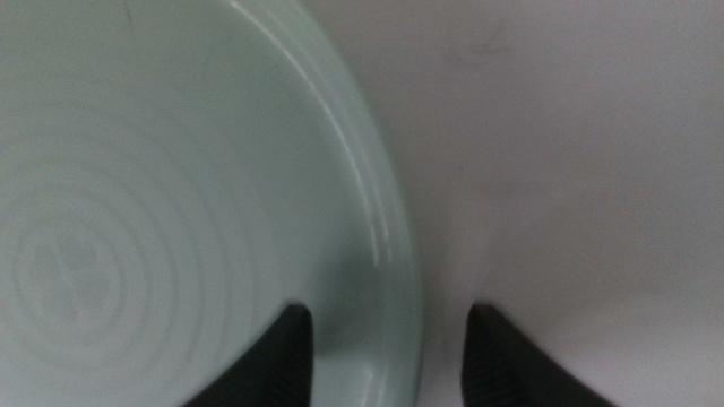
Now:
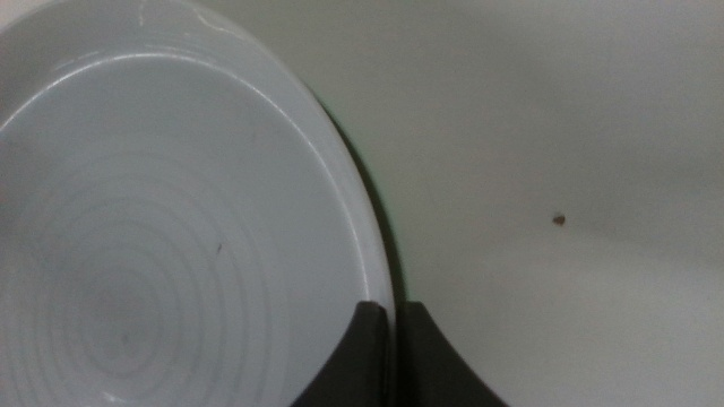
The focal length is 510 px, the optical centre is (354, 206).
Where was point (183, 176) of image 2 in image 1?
out of view
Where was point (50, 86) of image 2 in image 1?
out of view
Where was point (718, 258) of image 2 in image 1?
out of view
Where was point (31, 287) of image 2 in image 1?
out of view
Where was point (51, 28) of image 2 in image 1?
out of view
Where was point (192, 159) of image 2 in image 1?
out of view
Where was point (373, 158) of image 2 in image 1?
out of view
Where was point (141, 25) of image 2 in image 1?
out of view
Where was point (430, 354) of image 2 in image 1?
on the gripper
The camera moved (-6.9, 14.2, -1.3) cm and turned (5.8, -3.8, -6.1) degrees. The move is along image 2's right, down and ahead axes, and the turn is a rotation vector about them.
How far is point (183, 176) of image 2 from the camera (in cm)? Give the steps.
In image 1: out of view, so can't triangulate
Estimated depth ~ 15.8 cm
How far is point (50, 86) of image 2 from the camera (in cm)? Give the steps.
In image 1: out of view, so can't triangulate
Estimated depth ~ 17.1 cm
